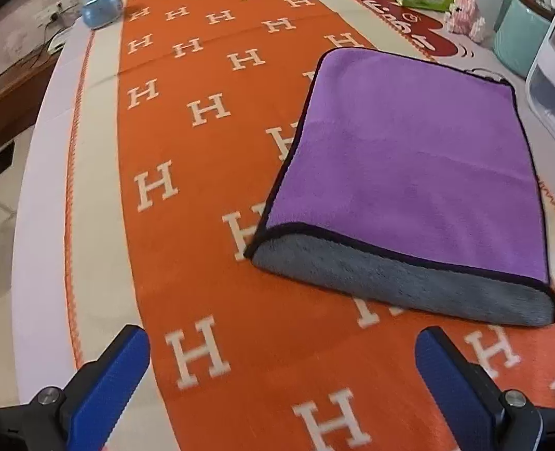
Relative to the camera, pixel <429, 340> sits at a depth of 4in.
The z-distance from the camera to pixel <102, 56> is 19in.
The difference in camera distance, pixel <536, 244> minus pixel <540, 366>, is 2in.
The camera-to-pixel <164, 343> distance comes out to 9in.
